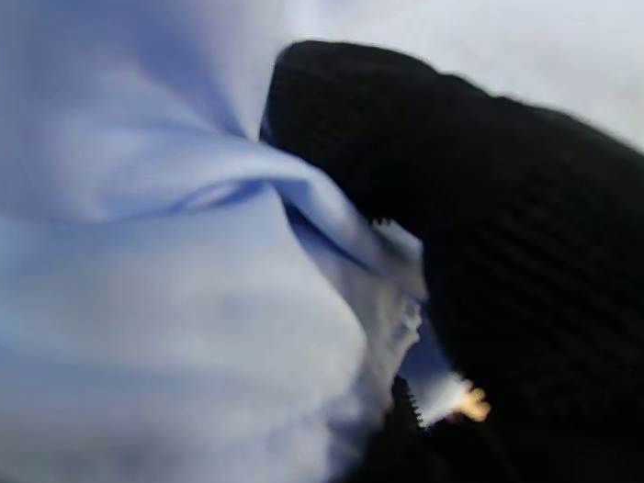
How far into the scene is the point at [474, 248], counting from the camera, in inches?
2.6 in or so.
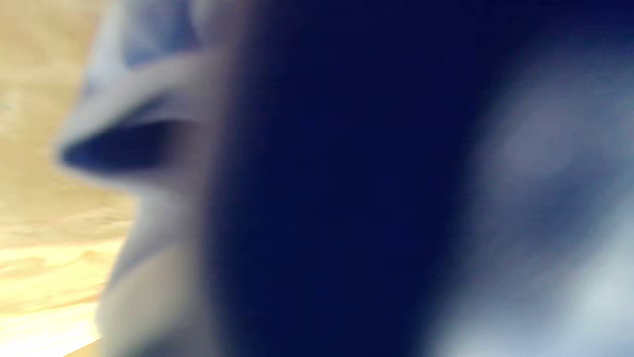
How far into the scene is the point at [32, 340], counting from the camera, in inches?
10.7 in or so.
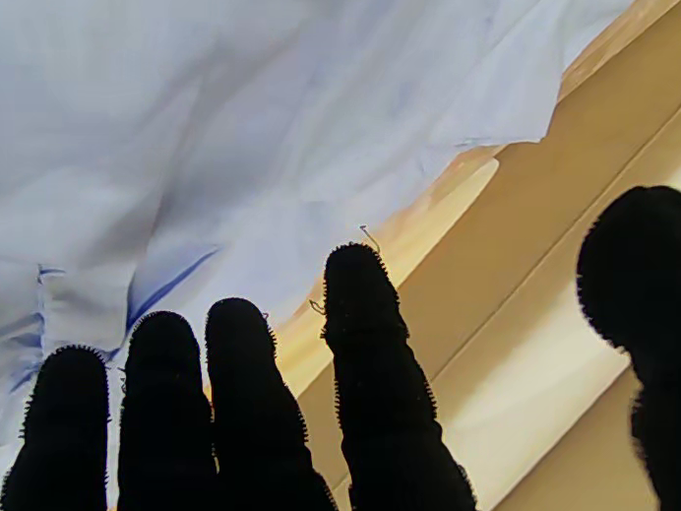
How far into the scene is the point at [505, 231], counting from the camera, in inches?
15.4 in or so.
